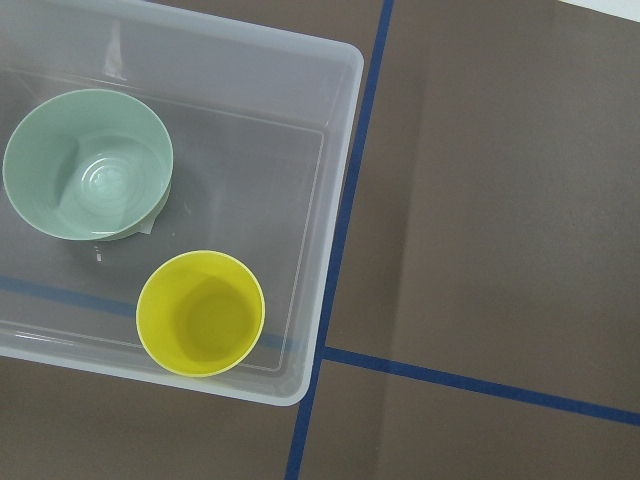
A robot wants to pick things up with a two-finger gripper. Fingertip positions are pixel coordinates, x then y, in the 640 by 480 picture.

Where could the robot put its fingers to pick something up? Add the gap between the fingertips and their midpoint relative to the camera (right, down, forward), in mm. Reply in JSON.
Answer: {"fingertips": [[147, 198], [180, 218]], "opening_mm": 31, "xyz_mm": [-123, -27, 366]}

